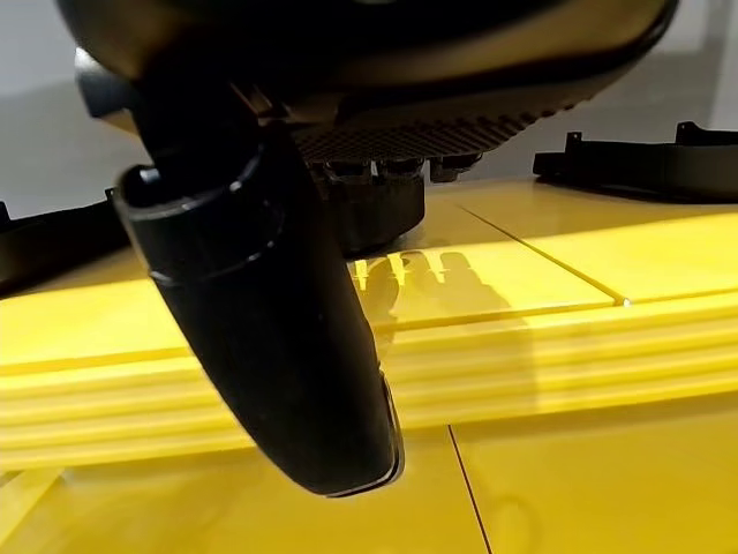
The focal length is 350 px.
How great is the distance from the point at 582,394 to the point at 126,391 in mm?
177

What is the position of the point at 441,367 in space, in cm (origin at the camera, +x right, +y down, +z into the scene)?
(2.6, 3.0, 12.6)

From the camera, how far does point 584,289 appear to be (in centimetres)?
13.5

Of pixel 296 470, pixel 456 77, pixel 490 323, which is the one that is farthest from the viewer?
pixel 490 323

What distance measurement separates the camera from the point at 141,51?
0.044 m

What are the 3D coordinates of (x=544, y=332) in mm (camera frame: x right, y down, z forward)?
(63, 17, 125)

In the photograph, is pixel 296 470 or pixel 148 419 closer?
pixel 296 470

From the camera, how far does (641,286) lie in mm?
134

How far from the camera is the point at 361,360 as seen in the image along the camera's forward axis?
2.72 inches

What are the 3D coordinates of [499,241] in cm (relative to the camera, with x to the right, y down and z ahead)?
(7.7, -2.6, 20.4)

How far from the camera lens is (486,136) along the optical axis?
0.071 metres

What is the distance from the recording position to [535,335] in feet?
0.409

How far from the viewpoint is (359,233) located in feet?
0.642

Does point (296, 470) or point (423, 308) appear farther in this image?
point (423, 308)

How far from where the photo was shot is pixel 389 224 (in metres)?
0.202

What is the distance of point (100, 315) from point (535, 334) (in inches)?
7.74

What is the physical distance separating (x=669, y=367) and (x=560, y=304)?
5.2cm

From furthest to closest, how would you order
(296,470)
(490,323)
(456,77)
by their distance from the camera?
(490,323) → (296,470) → (456,77)

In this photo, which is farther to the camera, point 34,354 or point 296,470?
point 34,354

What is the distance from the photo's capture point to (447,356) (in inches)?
4.92

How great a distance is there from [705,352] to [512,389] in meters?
0.077

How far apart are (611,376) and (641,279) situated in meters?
0.041

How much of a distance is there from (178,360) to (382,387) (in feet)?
0.320
